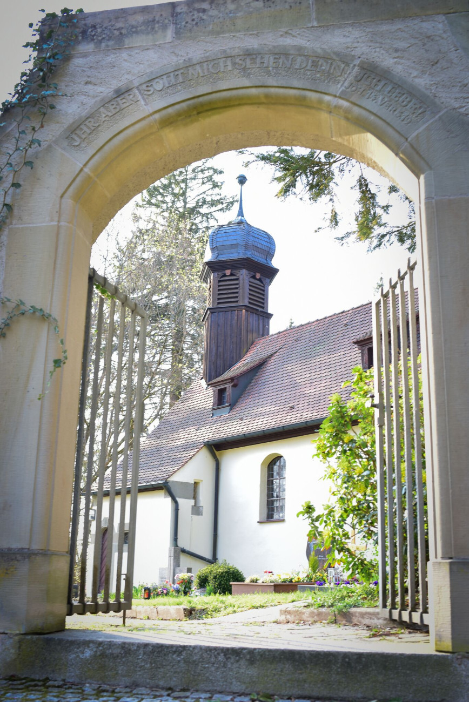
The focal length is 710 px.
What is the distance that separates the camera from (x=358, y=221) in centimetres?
776

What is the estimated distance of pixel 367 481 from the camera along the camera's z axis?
6465 millimetres

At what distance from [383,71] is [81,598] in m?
3.47

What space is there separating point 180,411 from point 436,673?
2028 centimetres

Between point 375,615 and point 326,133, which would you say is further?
point 375,615

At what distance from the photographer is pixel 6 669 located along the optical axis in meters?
3.36

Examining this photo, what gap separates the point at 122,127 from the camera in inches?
166

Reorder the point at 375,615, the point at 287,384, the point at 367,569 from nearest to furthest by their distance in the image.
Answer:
the point at 375,615, the point at 367,569, the point at 287,384

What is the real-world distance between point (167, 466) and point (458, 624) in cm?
1684

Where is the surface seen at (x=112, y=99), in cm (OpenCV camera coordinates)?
(-74, -152, 426)

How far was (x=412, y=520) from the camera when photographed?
3.96 m

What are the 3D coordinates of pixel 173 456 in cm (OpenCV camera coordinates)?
(-174, 300, 2005)

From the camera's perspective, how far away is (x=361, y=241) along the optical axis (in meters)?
8.04

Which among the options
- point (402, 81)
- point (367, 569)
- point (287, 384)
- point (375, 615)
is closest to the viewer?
point (402, 81)

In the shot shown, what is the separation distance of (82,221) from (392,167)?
1883mm

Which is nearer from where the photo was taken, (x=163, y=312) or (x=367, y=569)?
(x=367, y=569)

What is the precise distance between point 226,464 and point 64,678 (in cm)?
1630

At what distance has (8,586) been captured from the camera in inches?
138

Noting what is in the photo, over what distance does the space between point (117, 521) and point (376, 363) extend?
51.6 feet

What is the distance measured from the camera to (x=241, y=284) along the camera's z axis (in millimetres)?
24672

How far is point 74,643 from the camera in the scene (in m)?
3.29

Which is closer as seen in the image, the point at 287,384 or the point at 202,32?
the point at 202,32

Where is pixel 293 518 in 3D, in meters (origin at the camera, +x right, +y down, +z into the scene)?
(1.40, 3.95, 16.66)
